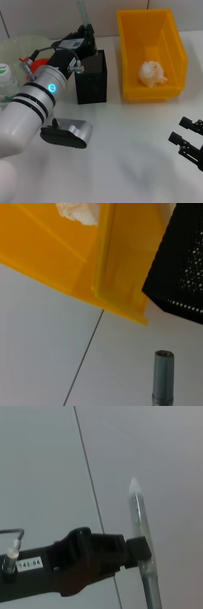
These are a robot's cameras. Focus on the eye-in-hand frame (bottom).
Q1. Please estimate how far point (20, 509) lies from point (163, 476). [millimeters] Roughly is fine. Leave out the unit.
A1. 310

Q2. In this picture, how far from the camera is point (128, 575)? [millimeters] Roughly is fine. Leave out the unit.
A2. 706

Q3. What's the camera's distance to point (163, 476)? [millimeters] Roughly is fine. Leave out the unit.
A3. 650

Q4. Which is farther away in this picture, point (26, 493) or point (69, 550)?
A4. point (26, 493)

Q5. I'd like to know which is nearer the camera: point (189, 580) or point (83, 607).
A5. point (189, 580)

